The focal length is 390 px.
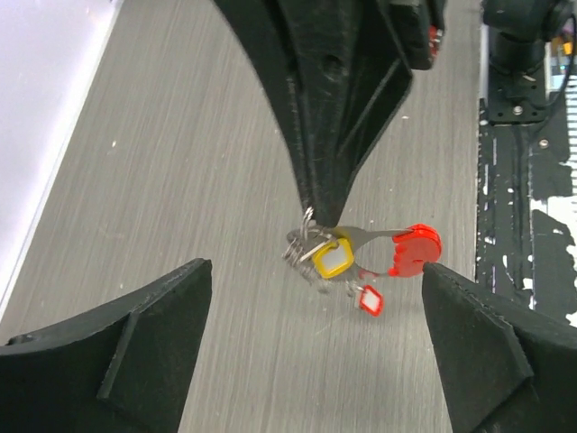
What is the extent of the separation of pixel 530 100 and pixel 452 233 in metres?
0.20

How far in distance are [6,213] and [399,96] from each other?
2.417 feet

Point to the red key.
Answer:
(370, 300)

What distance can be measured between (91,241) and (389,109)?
60.1 cm

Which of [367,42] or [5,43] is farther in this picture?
[5,43]

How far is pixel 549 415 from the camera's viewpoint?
6.2 cm

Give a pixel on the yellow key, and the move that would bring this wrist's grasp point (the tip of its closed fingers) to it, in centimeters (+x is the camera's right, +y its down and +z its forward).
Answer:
(333, 258), offset (1.4, 0.4, 6.0)

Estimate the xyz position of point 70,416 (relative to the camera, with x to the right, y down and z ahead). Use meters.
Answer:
(-0.037, 0.034, 0.069)

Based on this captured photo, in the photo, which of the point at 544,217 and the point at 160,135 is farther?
the point at 160,135

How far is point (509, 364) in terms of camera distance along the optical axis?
0.07m

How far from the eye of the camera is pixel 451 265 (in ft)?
1.47

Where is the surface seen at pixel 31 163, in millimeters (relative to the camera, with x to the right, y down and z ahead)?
(-454, -93, 726)

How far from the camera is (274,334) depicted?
49.5 centimetres

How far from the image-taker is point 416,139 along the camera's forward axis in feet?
1.70

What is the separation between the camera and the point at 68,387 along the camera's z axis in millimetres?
67

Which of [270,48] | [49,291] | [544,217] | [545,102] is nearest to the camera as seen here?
[270,48]

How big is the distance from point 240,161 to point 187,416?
14.04 inches

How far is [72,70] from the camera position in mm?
788

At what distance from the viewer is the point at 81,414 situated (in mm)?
71
